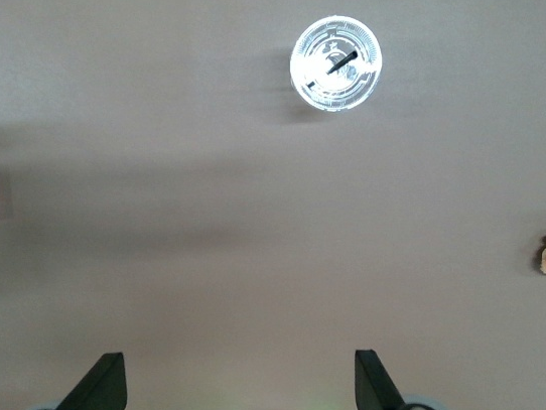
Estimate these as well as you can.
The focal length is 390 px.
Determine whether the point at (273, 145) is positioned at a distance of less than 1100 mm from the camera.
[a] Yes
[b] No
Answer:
a
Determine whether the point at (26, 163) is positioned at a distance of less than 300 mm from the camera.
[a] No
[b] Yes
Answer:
a
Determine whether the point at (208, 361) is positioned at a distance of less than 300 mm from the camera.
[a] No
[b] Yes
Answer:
a
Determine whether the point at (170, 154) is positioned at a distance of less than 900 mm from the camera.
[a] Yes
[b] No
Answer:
a
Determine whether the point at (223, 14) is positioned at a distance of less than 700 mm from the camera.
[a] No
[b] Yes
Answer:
b
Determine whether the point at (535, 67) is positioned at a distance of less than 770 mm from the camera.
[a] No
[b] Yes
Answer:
b
